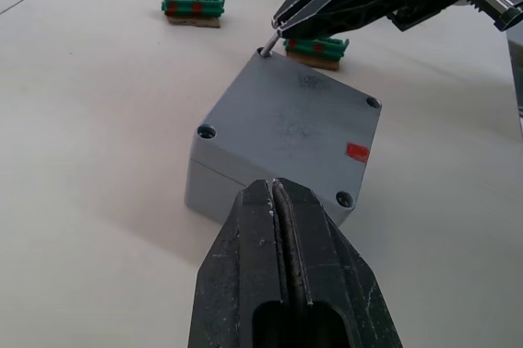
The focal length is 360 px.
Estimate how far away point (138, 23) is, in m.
0.27
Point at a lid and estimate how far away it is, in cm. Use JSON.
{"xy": [296, 121], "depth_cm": 16.8}
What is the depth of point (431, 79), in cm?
31.9
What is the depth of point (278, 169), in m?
0.15
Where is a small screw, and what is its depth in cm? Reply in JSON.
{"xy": [268, 47], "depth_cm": 18.9}
